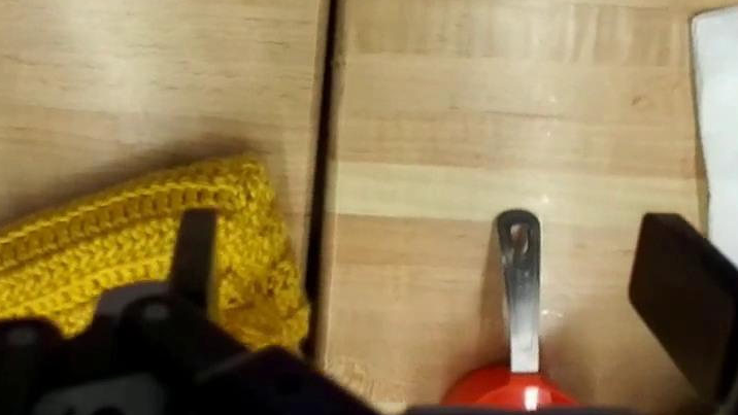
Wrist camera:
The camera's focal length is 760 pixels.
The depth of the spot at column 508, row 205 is 14.8in.
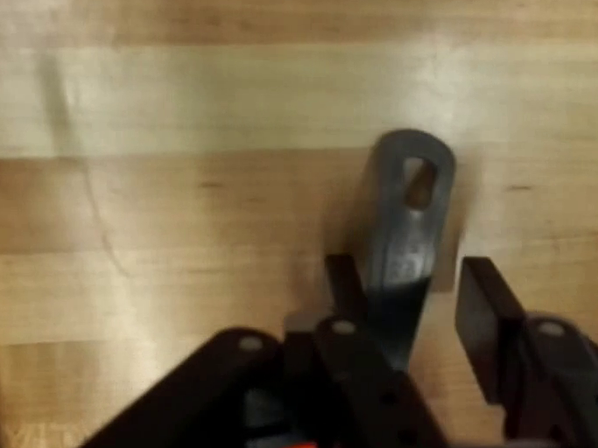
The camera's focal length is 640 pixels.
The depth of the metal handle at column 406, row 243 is 6.5in.
